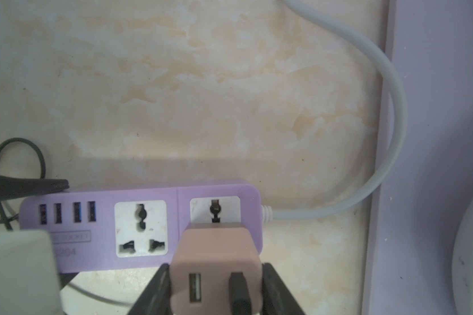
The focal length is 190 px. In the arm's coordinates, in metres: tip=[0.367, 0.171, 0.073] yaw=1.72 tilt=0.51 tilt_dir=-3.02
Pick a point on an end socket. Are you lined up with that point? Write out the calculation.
End socket: at (215, 209)
Where the gripper would land: (216, 260)
Error right in the picture ~ -0.001 m
Error up in the picture ~ 0.017 m
Picture right, in the arm's axes = (cos(yaw), sin(yaw)) = (cos(1.72), sin(1.72)) = (-0.149, 0.989)
Picture up, in the arm's axes = (-sin(yaw), cos(yaw)) = (-0.989, -0.149)
Move = error right * picture right + error up * picture up = -0.001 * (-0.149, 0.989) + 0.017 * (-0.989, -0.149) = (-0.017, -0.004) m
Target = tip + move = (0.367, 0.171) + (-0.017, -0.004) = (0.350, 0.167) m
Length of the move = sqrt((-0.017)**2 + (-0.004)**2) = 0.017 m
Lined up (within 0.02 m)? 0.017 < 0.02, so yes
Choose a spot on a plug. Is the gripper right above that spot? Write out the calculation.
Plug: at (214, 250)
Where the gripper would land: (216, 260)
Error right in the picture ~ -0.002 m
Error up in the picture ~ 0.009 m
Picture right, in the arm's axes = (cos(yaw), sin(yaw)) = (cos(1.72), sin(1.72)) = (-0.149, 0.989)
Picture up, in the arm's axes = (-sin(yaw), cos(yaw)) = (-0.989, -0.149)
Move = error right * picture right + error up * picture up = -0.002 * (-0.149, 0.989) + 0.009 * (-0.989, -0.149) = (-0.009, -0.003) m
Target = tip + move = (0.367, 0.171) + (-0.009, -0.003) = (0.358, 0.168) m
Length of the move = sqrt((-0.009)**2 + (-0.003)**2) = 0.009 m
Lined up (within 0.02 m)? 0.009 < 0.02, so yes
